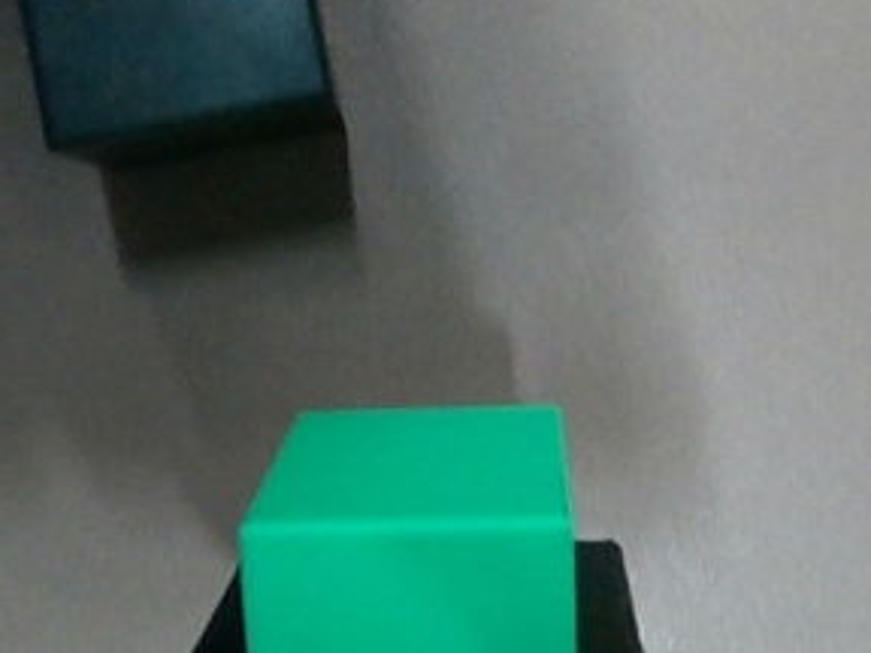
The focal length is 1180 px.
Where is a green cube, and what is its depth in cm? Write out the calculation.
Position in the image: (412, 533)
Edges: (247, 622), (576, 611)
Span in pixels = sqrt((576 - 247)^2 + (622 - 611)^2) = 329 px
Actual span ≈ 3.5 cm
Depth = focal length * actual span / span in pixels = 1180 * 3.5 / 329 = 12.6 cm
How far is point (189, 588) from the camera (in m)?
0.175
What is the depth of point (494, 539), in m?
0.123
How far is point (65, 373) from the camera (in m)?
0.174
